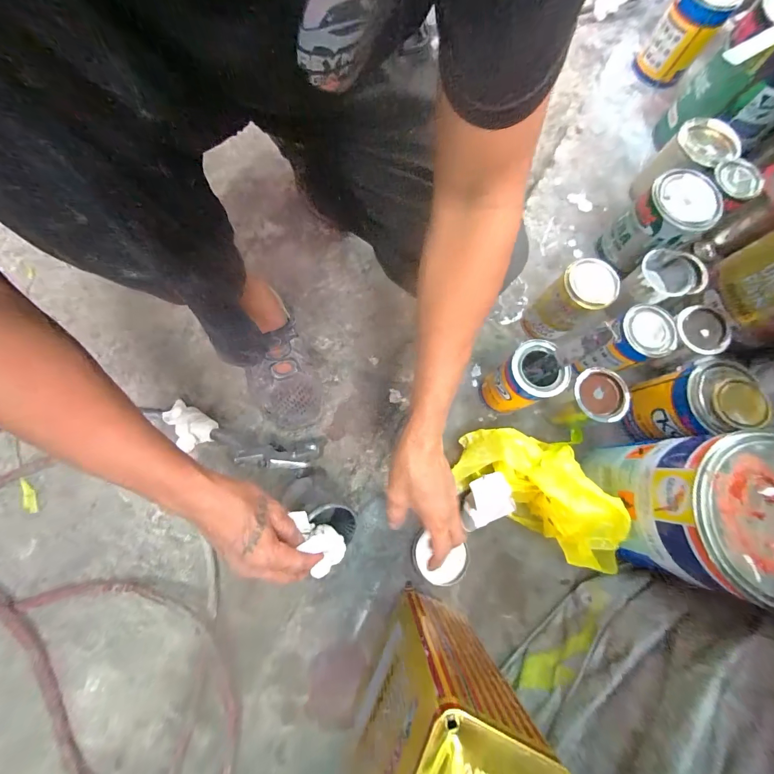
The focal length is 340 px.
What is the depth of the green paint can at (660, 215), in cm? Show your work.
Edge pixels: (603, 260), (713, 182)
Actual span ≈ 21.9 cm
Apparent span = sqrt((713 - 603)^2 + (260 - 182)^2) = 135 px
Distance = focal length * actual span / apparent span = 340 * 21.9 / 135 = 55.2 cm
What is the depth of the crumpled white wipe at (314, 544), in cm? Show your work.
Edge pixels: (291, 511), (326, 575)
Actual span ≈ 8.9 cm
Apparent span = sqrt((326 - 291)^2 + (575 - 511)^2) = 73 px
Distance = focal length * actual span / apparent span = 340 * 8.9 / 73 = 41.5 cm
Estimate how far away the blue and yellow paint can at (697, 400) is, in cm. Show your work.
Edge pixels: (622, 421), (772, 406)
Actual span ≈ 21.5 cm
Apparent span = sqrt((772 - 622)^2 + (421 - 406)^2) = 151 px
Distance = focal length * actual span / apparent span = 340 * 21.5 / 151 = 48.4 cm
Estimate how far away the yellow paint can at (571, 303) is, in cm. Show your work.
Edge pixels: (532, 337), (607, 262)
Actual span ≈ 16.1 cm
Apparent span = sqrt((607 - 532)^2 + (337 - 262)^2) = 106 px
Distance = focal length * actual span / apparent span = 340 * 16.1 / 106 = 51.6 cm
